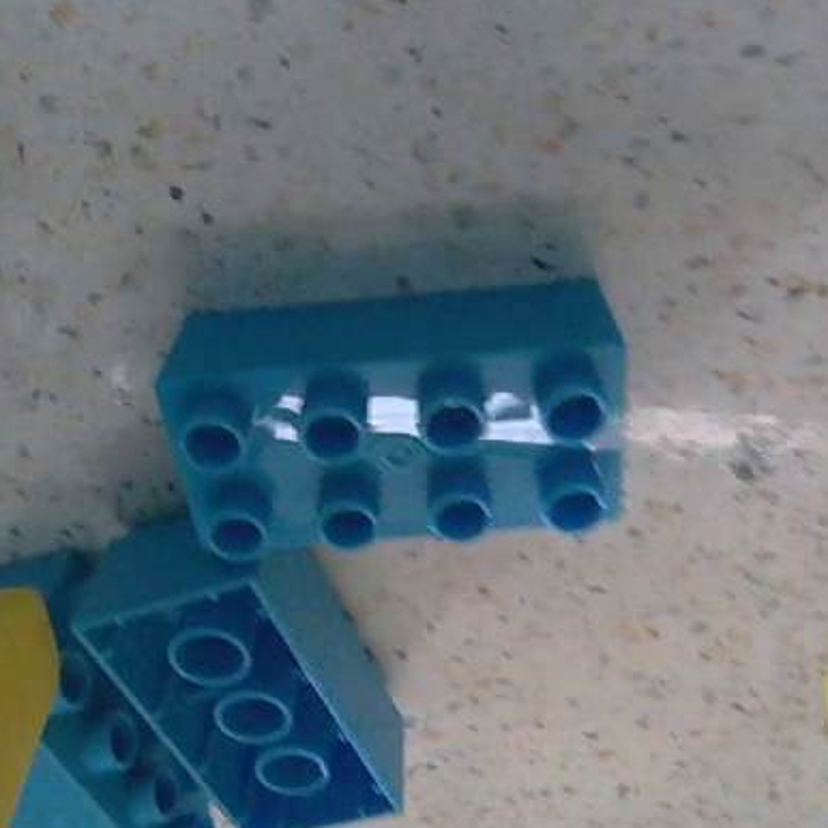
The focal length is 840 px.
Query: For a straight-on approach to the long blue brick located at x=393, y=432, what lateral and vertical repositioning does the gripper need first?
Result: 0.3 inches to the left / 0.3 inches up
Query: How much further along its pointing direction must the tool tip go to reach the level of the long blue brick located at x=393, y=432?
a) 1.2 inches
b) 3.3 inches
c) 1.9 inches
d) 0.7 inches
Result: a) 1.2 inches
